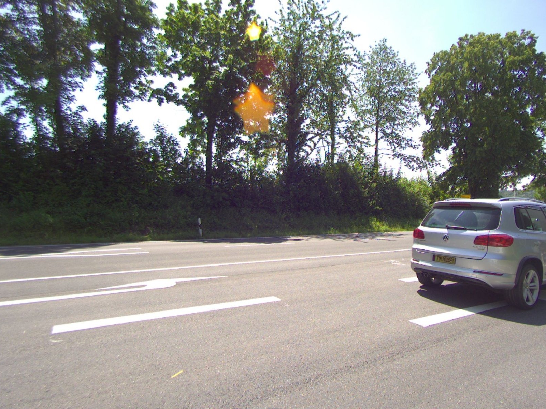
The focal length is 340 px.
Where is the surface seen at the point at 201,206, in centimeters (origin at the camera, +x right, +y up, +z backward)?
(-425, -13, -2013)

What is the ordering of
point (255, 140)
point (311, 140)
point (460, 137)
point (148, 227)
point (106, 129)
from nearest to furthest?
point (148, 227) → point (106, 129) → point (255, 140) → point (311, 140) → point (460, 137)

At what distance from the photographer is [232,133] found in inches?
947

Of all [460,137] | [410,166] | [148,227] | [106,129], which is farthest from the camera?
[460,137]

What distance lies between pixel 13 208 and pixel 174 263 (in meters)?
11.9

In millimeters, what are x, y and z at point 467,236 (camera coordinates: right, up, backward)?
(2698, -421, -4617)

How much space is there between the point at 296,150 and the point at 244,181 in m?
6.29

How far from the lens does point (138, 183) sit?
1871 cm

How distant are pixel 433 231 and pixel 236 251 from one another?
6.24 m

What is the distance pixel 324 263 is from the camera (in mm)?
8221

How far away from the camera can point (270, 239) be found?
14405 mm

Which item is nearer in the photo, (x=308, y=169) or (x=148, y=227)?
(x=148, y=227)

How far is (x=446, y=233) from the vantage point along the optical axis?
15.6 ft

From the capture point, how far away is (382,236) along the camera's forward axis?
19.1ft

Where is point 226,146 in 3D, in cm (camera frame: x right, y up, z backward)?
(-303, 367, -2210)

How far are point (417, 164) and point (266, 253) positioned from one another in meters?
23.8

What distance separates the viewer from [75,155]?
18088 mm

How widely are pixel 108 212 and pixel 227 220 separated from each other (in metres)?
6.37

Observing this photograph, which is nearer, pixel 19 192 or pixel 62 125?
pixel 19 192

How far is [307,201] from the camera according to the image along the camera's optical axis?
2457cm

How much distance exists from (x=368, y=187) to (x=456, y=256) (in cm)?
2519

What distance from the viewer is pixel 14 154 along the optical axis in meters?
16.2

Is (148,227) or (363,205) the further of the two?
(363,205)
